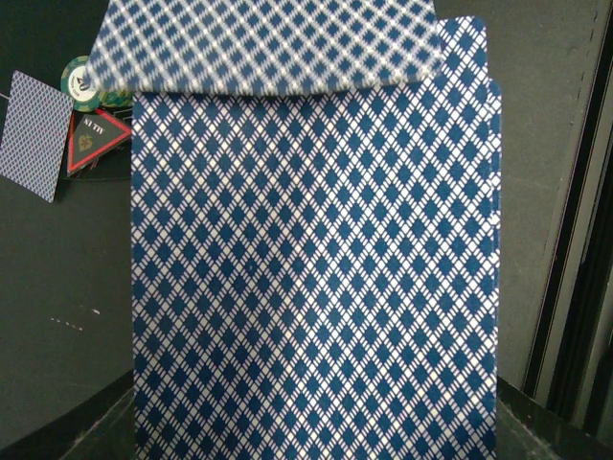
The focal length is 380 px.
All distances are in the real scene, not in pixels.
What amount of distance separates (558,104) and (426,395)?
0.24 meters

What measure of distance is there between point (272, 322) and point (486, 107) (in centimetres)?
5.3

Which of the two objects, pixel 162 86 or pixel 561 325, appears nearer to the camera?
pixel 162 86

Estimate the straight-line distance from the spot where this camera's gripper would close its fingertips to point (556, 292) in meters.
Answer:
0.23

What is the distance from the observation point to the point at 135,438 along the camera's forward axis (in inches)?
2.70

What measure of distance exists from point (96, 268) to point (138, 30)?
0.27 m

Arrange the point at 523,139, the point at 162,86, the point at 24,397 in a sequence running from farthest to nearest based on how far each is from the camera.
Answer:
the point at 24,397 > the point at 523,139 > the point at 162,86

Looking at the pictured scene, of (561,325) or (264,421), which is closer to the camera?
(264,421)

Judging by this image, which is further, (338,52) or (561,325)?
(561,325)

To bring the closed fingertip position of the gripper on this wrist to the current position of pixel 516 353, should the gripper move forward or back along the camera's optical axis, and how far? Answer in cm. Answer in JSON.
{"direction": "forward", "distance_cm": 14.9}

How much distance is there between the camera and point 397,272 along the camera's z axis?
6.6 cm

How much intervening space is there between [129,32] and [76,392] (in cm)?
32.6

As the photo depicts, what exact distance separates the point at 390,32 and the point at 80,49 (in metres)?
0.32

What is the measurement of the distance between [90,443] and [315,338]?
0.04 m

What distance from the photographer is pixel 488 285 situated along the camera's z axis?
66 millimetres

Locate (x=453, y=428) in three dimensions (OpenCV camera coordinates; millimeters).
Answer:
(27, 36, 68)

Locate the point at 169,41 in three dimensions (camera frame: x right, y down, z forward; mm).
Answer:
(-24, -34, 66)

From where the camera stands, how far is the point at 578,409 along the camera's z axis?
240 millimetres

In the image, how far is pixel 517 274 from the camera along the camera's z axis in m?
0.24

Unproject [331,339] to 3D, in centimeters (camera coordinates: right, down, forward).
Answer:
(0.4, 1.9, 6.7)

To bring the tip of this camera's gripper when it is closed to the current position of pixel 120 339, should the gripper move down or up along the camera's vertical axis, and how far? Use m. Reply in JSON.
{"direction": "down", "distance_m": 0.051}

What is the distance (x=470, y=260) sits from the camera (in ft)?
0.22

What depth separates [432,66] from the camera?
0.203 ft

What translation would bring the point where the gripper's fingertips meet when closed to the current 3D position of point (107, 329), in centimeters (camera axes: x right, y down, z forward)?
(-15.8, 4.3, 19.9)

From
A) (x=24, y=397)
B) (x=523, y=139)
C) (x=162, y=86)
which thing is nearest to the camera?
(x=162, y=86)

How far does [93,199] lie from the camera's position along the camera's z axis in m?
0.29

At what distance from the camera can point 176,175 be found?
0.07m
